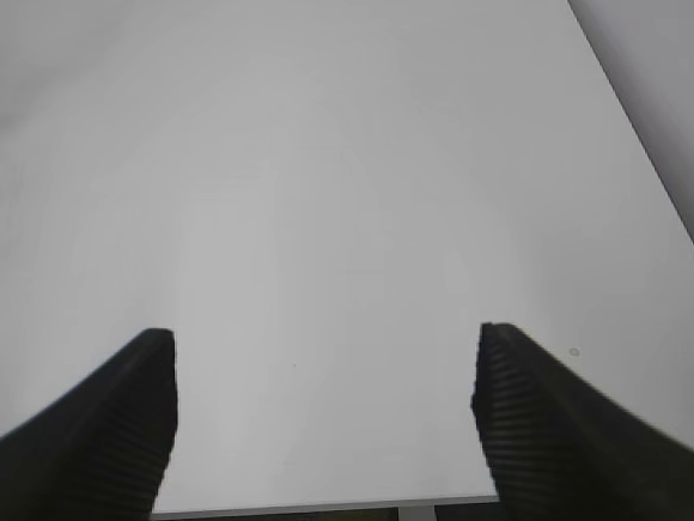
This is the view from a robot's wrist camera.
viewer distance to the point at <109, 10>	22.3 inches
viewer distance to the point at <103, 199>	17.1 inches
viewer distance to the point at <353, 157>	18.5 inches
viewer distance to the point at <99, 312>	15.0 inches
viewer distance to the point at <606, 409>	3.4 inches
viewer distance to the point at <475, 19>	23.2 inches
